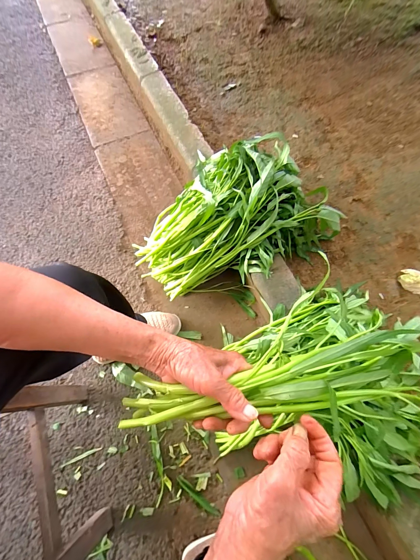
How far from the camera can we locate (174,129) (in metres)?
0.877

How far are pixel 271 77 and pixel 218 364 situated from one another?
1.230 m

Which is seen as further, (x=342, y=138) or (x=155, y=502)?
(x=342, y=138)

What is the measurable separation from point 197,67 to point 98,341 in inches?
50.06

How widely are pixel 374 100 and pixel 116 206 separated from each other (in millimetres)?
1090

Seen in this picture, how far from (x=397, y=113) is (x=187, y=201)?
95.6 centimetres

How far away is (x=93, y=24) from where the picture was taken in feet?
4.628

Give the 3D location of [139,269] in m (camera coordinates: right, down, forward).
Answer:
(-0.218, -0.033, 0.803)

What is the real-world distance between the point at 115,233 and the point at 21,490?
69.4 centimetres

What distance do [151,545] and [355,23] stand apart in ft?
6.511

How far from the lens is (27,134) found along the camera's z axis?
1.075 m

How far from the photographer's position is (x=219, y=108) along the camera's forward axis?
39.61 inches

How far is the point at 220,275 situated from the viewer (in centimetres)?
76.7

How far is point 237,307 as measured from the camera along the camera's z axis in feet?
2.445

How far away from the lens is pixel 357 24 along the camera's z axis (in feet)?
3.879

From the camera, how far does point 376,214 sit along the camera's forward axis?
0.794 meters

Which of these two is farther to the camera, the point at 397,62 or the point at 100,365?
the point at 397,62

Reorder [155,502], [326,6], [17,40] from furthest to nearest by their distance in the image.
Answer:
[17,40] → [326,6] → [155,502]

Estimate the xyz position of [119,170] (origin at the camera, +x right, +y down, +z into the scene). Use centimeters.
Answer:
(-34.3, -41.6, 99.0)

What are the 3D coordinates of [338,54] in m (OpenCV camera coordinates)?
(0.552, -0.969, 1.121)

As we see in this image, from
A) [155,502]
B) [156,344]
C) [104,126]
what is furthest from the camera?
[104,126]

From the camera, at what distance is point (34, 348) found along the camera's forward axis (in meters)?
0.255

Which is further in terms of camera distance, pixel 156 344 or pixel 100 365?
pixel 100 365
